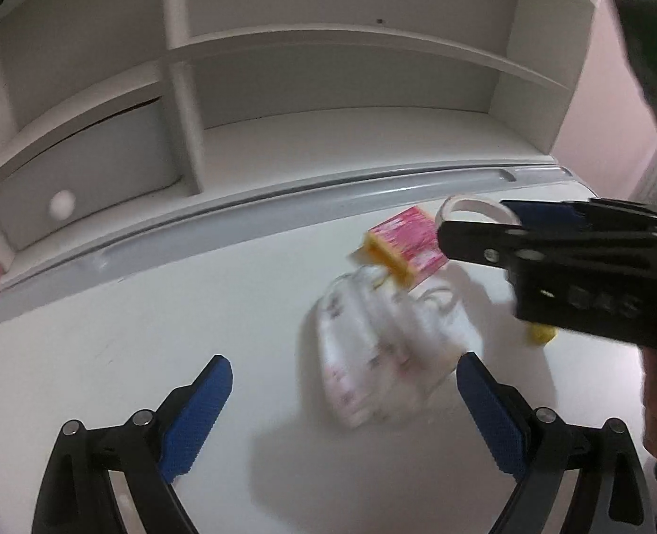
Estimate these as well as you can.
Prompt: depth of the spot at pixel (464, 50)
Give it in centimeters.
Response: Roughly 19.0 centimeters.

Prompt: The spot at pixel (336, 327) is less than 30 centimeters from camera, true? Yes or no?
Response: Yes

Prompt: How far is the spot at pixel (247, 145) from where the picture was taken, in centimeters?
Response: 27.3 centimeters, roughly.

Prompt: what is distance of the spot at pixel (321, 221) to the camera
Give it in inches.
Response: I'd say 8.1 inches.

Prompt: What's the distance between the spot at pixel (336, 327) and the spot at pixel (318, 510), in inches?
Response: 3.4 inches or so.

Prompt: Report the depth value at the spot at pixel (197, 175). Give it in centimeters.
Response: Its depth is about 20.9 centimeters.

